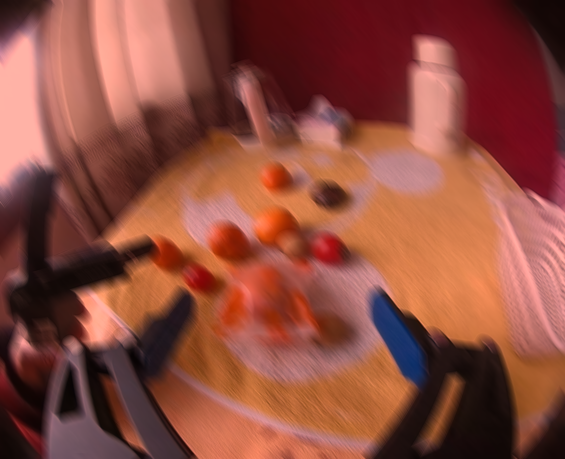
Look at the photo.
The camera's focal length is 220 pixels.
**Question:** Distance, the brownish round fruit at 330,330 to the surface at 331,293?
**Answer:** Best guess: 4.9 centimetres.

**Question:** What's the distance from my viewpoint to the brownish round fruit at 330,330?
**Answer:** Approximately 13.5 centimetres.

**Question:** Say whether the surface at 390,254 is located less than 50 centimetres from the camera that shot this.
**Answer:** Yes

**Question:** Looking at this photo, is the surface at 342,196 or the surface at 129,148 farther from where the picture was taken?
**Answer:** My answer is the surface at 129,148.

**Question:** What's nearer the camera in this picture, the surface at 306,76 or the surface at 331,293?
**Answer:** The surface at 331,293 is the nearer one.

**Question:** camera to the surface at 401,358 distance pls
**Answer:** It's about 6.8 centimetres away.

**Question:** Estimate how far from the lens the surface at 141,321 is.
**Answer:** Roughly 18.2 centimetres.

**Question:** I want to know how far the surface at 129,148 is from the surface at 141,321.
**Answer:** That's roughly 61.2 centimetres.

